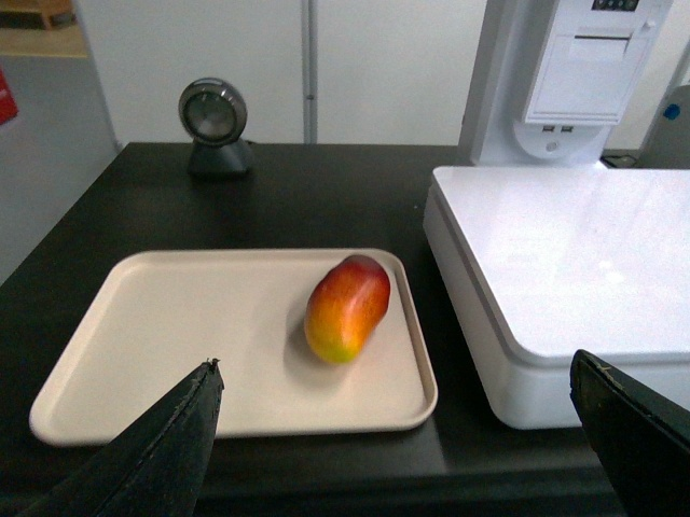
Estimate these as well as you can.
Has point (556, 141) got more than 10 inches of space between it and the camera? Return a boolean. True
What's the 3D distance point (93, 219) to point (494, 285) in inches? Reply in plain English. From point (93, 219) to point (494, 285) it is 19.7 inches.
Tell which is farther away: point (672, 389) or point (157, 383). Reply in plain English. Of the pair point (672, 389) and point (157, 383), the one farther out is point (157, 383).
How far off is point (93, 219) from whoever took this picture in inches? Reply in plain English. The distance between the camera and point (93, 219) comes out to 21.7 inches.
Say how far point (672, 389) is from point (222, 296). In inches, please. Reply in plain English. A straight line from point (672, 389) to point (222, 296) would be 15.1 inches long.
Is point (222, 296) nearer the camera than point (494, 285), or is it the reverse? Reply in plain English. Between point (222, 296) and point (494, 285), the one that comes first in depth is point (494, 285).
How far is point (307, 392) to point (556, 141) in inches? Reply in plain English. A straight line from point (307, 392) to point (556, 141) would be 17.7 inches long.
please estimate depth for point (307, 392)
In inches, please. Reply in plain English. From the viewpoint of this photo, point (307, 392) is 13.7 inches away.
